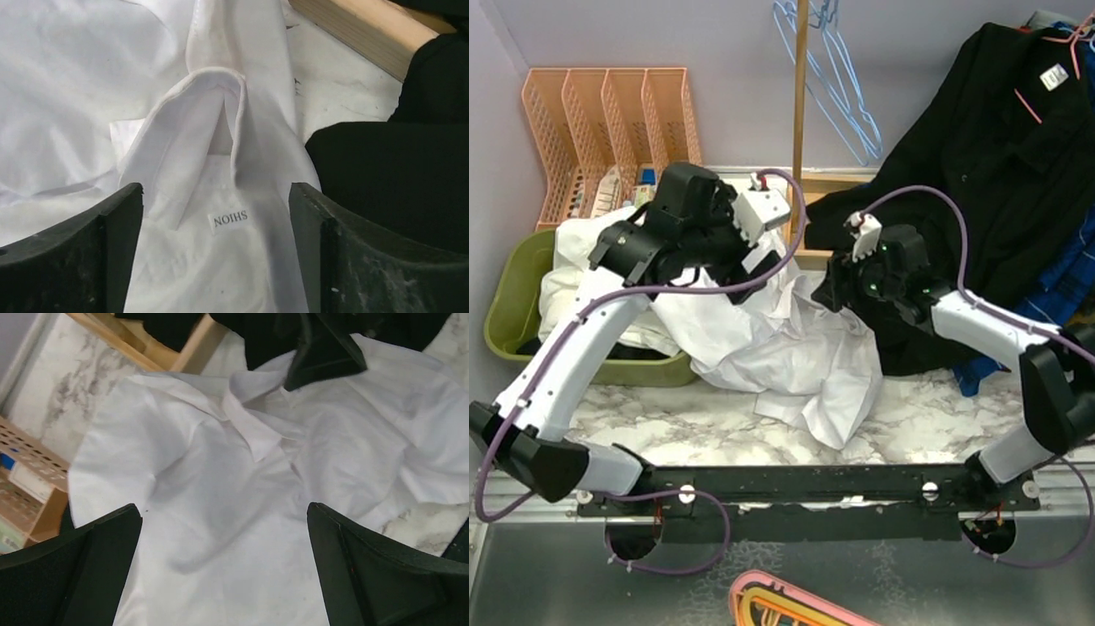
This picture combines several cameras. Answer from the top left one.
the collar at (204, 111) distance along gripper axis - 0.07 meters
